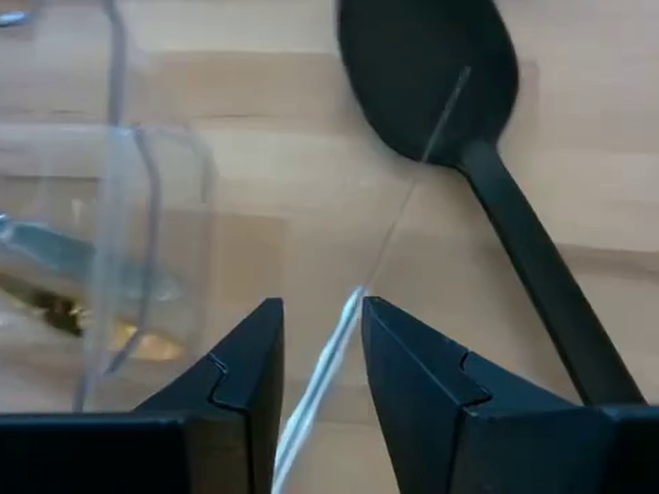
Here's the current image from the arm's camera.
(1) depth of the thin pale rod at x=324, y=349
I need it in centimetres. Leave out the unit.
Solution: 22
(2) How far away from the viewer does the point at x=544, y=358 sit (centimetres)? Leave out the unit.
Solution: 21
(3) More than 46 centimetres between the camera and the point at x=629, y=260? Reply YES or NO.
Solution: NO
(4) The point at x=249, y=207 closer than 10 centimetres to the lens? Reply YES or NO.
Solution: NO
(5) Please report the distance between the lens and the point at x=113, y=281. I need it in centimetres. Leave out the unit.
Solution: 23
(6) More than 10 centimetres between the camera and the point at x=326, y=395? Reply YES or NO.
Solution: YES
